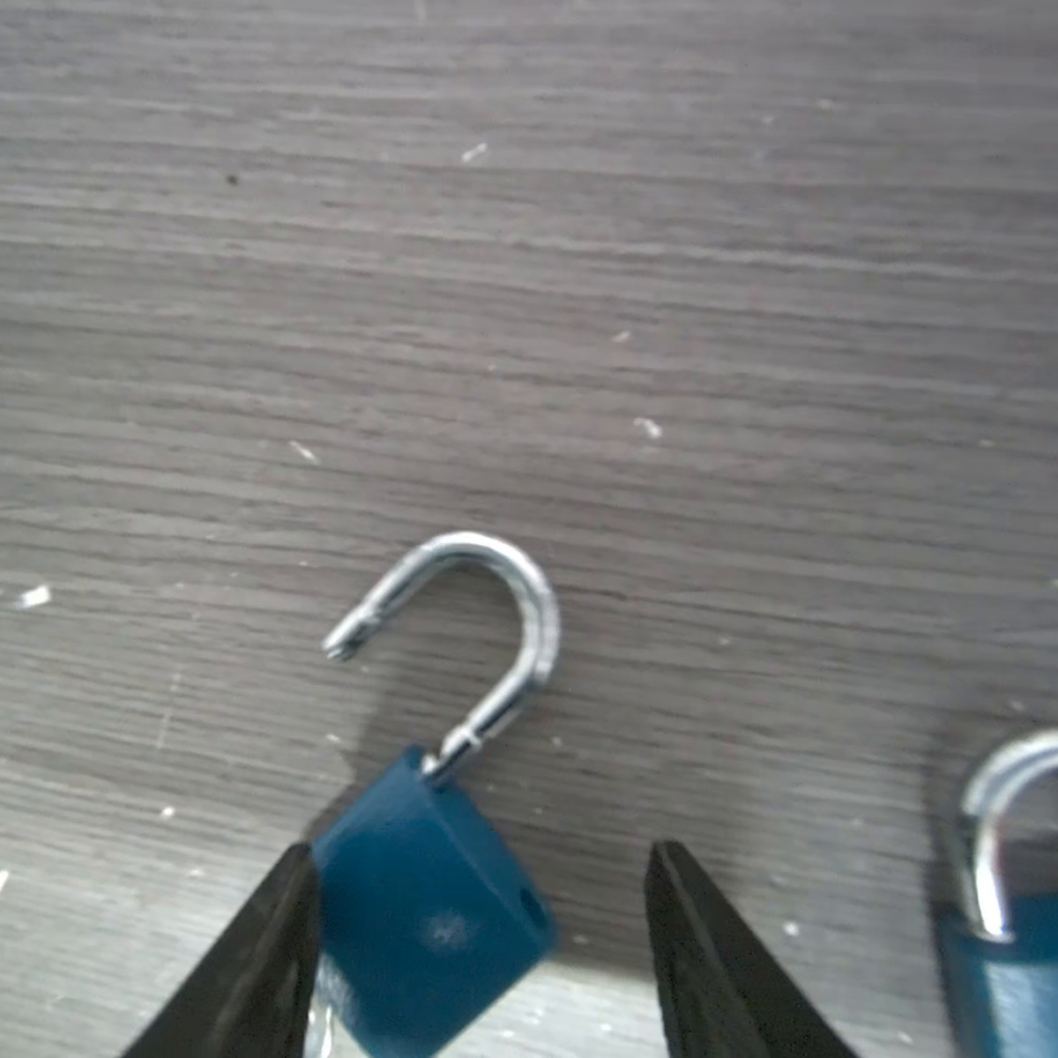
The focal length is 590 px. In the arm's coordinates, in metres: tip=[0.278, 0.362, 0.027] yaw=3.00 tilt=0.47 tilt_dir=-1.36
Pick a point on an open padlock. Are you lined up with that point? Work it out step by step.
Open padlock: at (430, 915)
Where the gripper would land: (482, 874)
Error right in the image ≈ -0.006 m
Error up in the image ≈ -0.001 m
Image right, in the arm's axes = (cos(yaw), sin(yaw)) = (cos(3.00), sin(3.00)) = (-0.990, 0.141)
Image up, in the arm's axes = (-sin(yaw), cos(yaw)) = (-0.141, -0.990)
Move = error right × image right + error up × image up = -0.006 × (-0.990, 0.141) + (-0.001) × (-0.141, -0.990) = (0.006, 0.000) m
Target = tip + move = (0.278, 0.362) + (0.006, 0.000) = (0.284, 0.362) m
Distance to move = √(0.006² + 0.000²) = 0.006 m
Lined up (within 0.02 m)? 0.006 < 0.02, so yes
